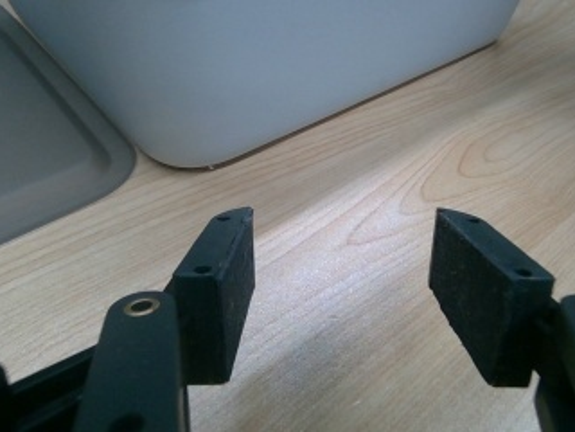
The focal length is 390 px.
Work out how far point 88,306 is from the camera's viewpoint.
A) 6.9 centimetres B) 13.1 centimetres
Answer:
B)
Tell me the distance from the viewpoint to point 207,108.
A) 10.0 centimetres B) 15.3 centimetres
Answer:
B)
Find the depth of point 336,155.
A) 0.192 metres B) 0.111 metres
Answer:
A)
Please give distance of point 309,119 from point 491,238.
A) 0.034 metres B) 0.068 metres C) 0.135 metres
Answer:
C)
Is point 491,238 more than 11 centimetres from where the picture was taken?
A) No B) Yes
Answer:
A)
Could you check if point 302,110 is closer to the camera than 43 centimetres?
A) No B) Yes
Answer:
B)
